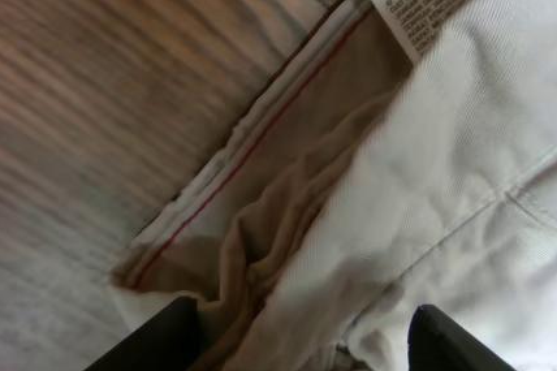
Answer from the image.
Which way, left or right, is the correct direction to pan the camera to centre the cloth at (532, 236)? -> Right
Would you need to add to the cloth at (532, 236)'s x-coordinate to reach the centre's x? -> No
